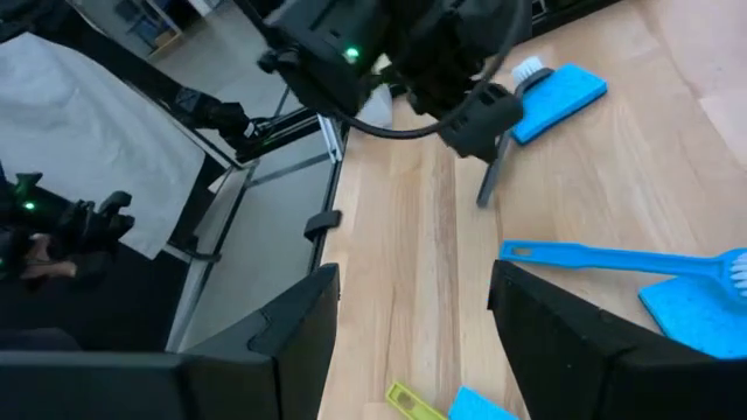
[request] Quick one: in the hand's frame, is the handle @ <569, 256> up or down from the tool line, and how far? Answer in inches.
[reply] down 3.3 inches
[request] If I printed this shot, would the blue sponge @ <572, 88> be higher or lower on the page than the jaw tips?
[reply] higher
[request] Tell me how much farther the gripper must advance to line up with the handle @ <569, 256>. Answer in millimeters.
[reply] 177 millimeters
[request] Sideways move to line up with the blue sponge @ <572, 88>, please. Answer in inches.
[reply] right 8.0 inches
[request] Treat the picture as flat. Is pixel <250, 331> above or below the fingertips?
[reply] below
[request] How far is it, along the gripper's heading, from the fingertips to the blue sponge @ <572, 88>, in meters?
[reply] 0.335 meters
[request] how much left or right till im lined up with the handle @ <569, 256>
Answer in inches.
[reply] right 5.7 inches
